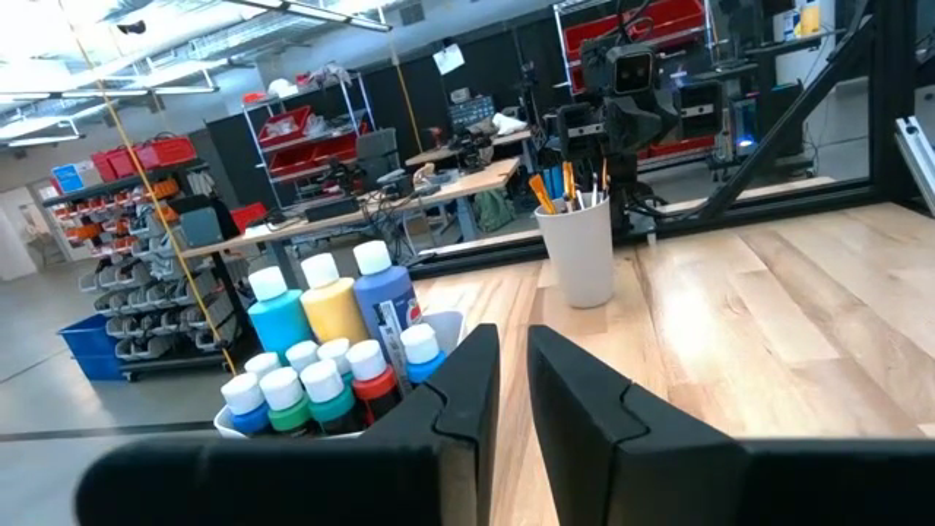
Taken left-right from the claw, the big blue bottle seen at (278, 314) is located 17.7 cm left.
Only counting the approach direction, the big blue bottle seen at (278, 314) is forward of the fingertip plane by 26.9 cm.
